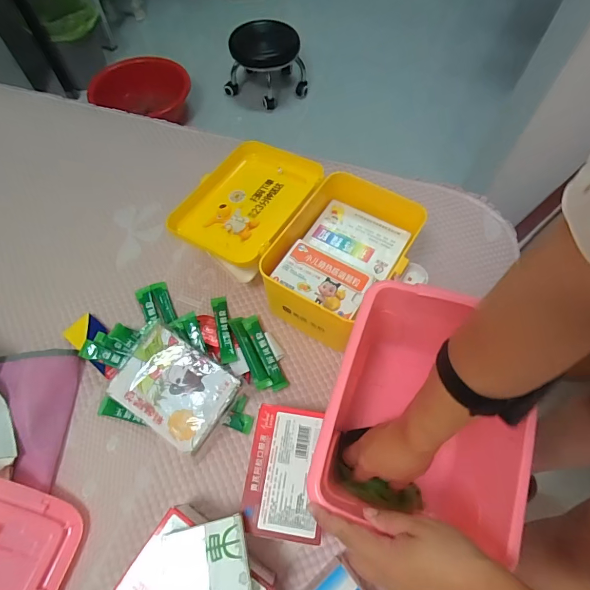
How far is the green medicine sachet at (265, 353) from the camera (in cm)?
55.0
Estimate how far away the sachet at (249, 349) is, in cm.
55.4
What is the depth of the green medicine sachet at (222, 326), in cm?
57.3
